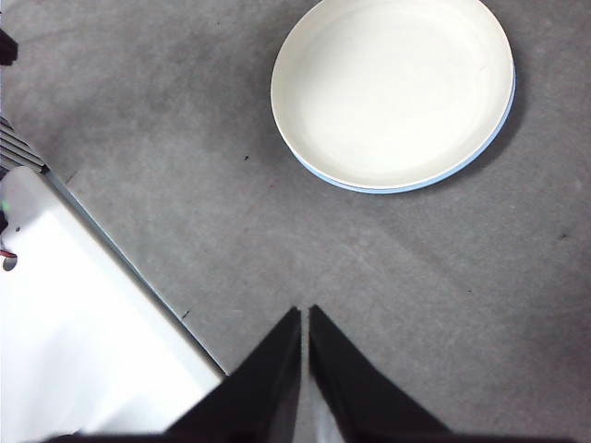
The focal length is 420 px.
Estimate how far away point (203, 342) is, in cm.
36.0
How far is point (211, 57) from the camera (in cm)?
46.3
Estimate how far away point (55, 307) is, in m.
0.412
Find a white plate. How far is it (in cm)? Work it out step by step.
Location: (392, 91)
Endpoints: (271, 96), (512, 96)
Apparent size = 512 - 271 = 241 px
Physical size ≈ 20.2 cm
Depth = focal length * physical size / apparent size = 420 * 20.2 / 241 = 35.2 cm
